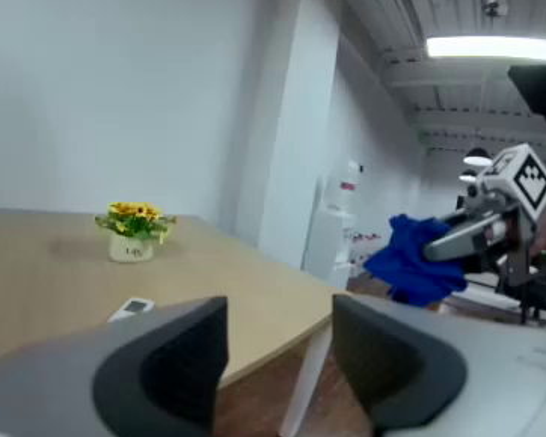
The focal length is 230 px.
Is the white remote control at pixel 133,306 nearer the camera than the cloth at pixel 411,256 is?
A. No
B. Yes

A.

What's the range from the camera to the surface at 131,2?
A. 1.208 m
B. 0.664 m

B.

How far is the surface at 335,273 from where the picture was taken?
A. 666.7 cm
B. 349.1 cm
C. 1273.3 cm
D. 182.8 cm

D.

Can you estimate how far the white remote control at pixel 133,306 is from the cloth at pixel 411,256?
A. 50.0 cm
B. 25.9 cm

A.

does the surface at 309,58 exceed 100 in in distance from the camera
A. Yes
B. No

B.

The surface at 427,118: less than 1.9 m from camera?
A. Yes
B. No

B.

